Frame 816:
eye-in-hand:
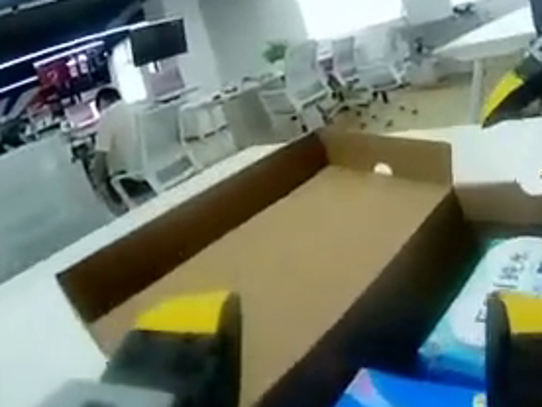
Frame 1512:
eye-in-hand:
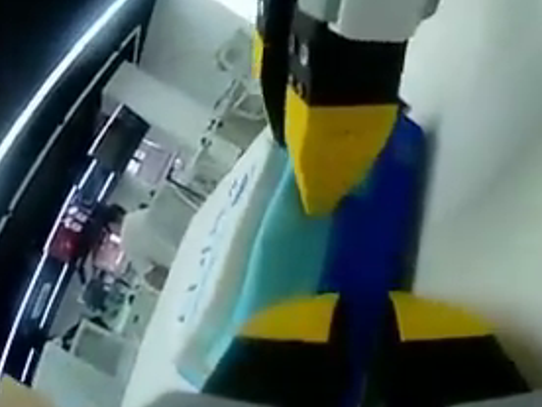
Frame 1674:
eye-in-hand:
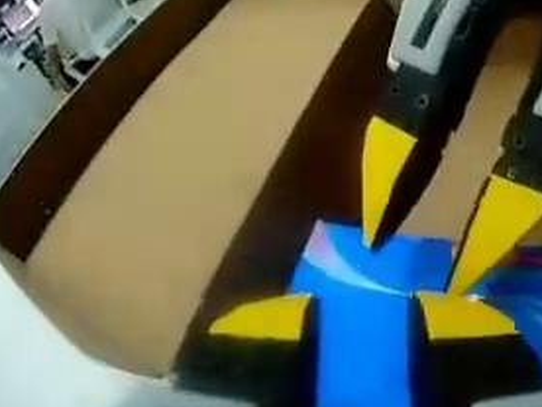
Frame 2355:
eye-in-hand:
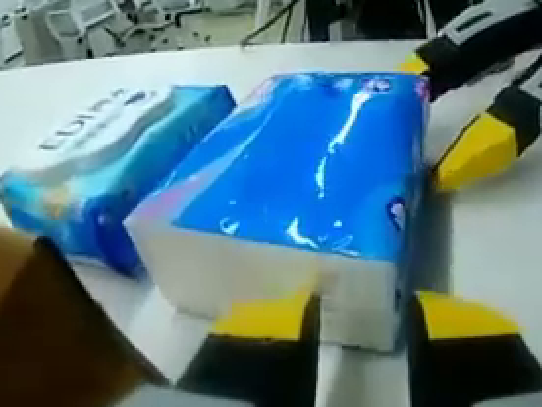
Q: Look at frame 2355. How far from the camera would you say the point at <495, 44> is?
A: 20.9 cm.
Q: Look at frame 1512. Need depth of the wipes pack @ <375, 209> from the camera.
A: 15.2 cm.
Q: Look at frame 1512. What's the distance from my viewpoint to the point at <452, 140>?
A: 15.3 cm.
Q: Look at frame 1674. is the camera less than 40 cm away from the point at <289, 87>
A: Yes.
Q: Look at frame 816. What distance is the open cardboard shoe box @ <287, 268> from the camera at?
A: 29.6 cm.
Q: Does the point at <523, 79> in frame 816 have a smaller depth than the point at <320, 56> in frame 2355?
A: Yes.
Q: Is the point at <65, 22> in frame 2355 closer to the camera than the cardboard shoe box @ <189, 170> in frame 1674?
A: No.
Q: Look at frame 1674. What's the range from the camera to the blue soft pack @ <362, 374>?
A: 15.5 cm.
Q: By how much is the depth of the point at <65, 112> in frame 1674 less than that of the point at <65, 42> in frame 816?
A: 476.3 cm.
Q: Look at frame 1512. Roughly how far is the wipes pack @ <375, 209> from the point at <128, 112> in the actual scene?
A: 360.0 cm.
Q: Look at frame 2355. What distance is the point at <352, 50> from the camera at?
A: 42.3 cm.
